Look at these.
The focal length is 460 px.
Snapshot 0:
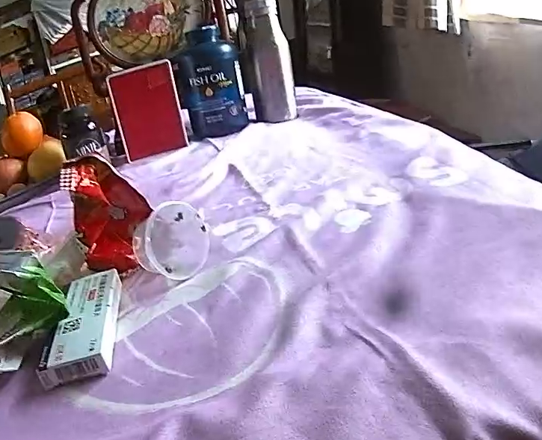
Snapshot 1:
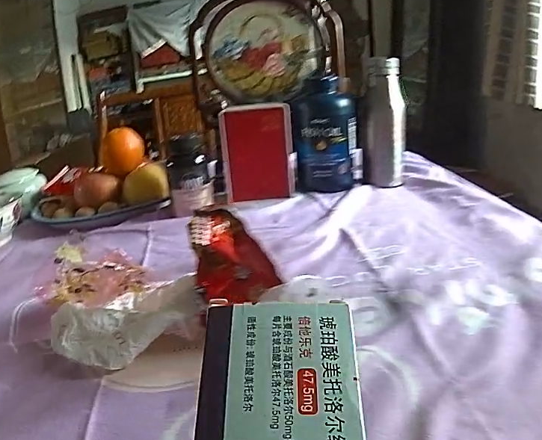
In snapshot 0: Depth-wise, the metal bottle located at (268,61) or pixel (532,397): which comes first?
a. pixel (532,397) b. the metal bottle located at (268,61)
a
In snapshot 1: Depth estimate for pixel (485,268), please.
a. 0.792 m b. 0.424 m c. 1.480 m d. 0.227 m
b
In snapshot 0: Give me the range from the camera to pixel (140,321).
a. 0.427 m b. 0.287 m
b
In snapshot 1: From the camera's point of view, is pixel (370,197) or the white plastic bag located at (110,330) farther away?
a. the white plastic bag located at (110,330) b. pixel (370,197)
b
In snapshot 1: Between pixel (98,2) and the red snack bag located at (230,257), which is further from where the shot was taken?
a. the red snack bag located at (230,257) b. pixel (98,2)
b
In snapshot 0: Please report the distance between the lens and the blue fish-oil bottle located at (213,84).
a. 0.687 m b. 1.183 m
a
